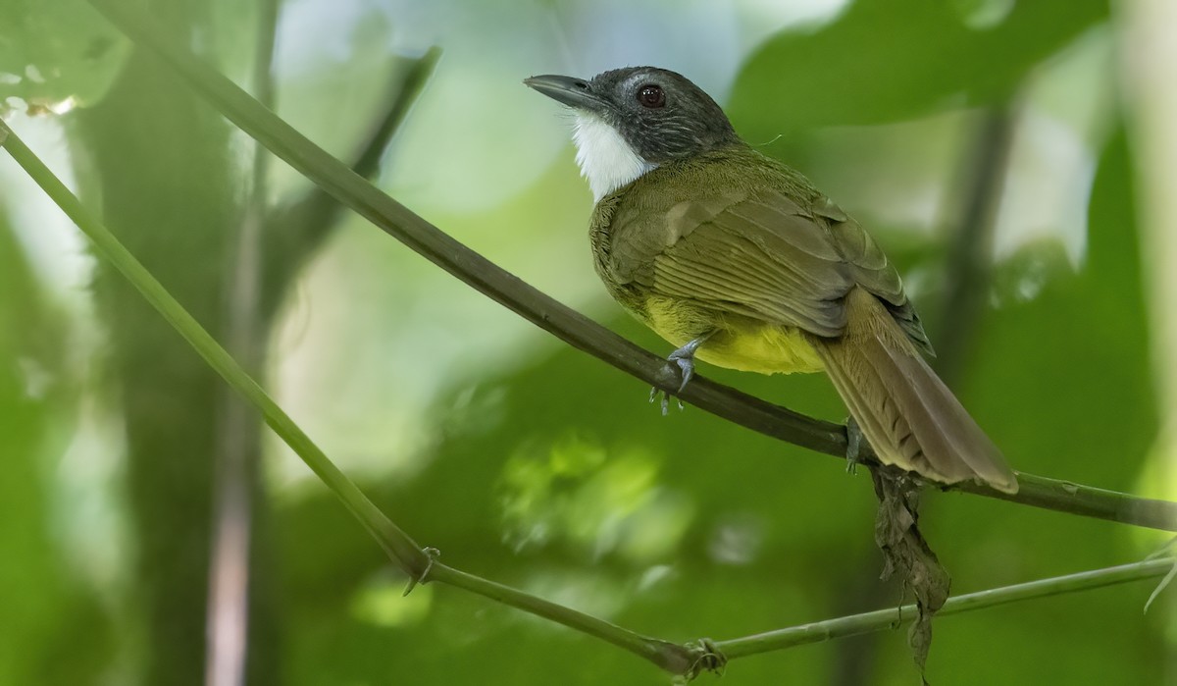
Does the width of the bird at (x=757, y=268) exceed 6 inches? Reply YES or NO.
Answer: NO.
Let me know the length of the bird at (x=757, y=268).
Answer: 7.1 inches.
How far into the scene is the bird at (x=757, y=268), counting from the camera?
Answer: 17.6 inches.
